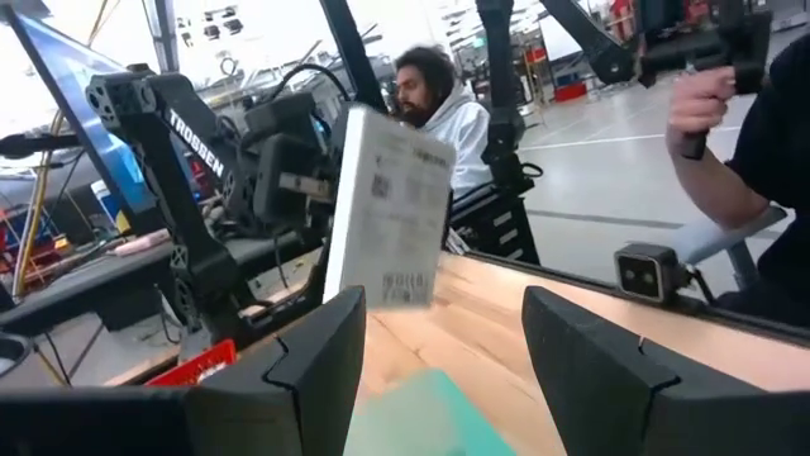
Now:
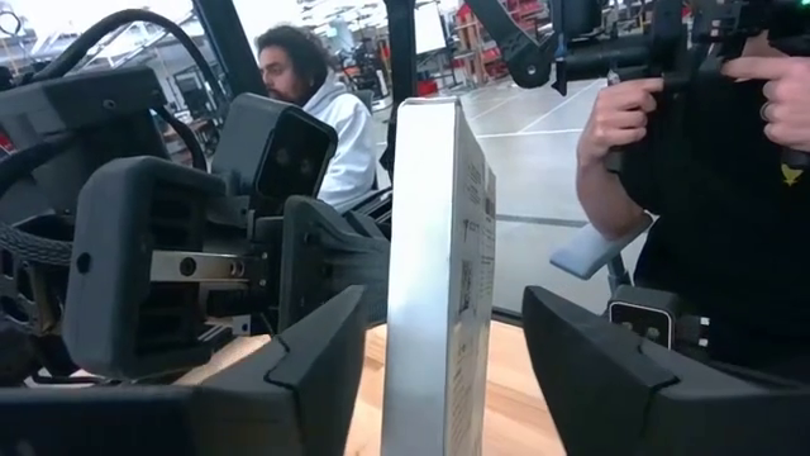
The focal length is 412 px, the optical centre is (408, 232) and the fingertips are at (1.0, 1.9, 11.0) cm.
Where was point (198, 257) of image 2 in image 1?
[301, 178]
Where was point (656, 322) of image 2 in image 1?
[650, 269]
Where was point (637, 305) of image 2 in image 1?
[635, 255]
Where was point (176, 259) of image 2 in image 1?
[292, 177]
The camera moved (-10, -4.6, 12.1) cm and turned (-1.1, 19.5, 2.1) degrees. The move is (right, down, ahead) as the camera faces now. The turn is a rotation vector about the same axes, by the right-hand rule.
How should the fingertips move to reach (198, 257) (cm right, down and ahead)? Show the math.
Same point in image 1: (301, 178)
Lens distortion: small
With the camera's turn undone = (301, 178) rotated by (1.1, -19.5, -2.1) degrees = (126, 168)
Shift in y = 168 - 257 = -89 px
Pixels from centre = 168 - 232 = -64 px
Depth = (focal length * move down - pixels from centre * move ahead) / shift = (412 * (-4.6) - (-64) * 12.1) / (-89) = (-1895.2 - (-774.4)) / (-89) = -1120.8 / (-89) = 12.6 cm
Right of the camera = (x - centre x) * depth / focal length = (198 - 408) * 12.6 / 412 = -6.4 cm
Down from the camera = (y - centre y) * depth / focal length = (257 - 232) * 12.6 / 412 = 0.8 cm
From the fingertips = (right, down, depth) - fingertips = (-6.4, 0.8, 12.6) - (1.0, 1.9, 11.0) = (-7.4, -1.1, 1.6) cm
Would closing now pinch that exact spot? no
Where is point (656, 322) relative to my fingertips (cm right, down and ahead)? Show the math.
Same point in image 1: (650, 269)
Lens distortion: small
With the camera's turn undone = (650, 269) rotated by (1.1, -19.5, -2.1) degrees = (488, 252)
Shift in x = 488 - 656 = -168 px
Pixels from centre = 488 - 408 = 80 px
Depth = (focal length * move right - pixels from centre * move ahead) / shift = (412 * (-10) - 80 * 12.1) / (-168) = (-4120 - 968) / (-168) = -5088 / (-168) = 30.3 cm
Right of the camera ~ 18.4 cm
Down from the camera ~ 6.7 cm
From the fingertips = (right, down, depth) - fingertips = (18.4, 6.7, 30.3) - (1.0, 1.9, 11.0) = (17.4, 4.8, 19.3) cm
Would closing now pinch that exact spot? no
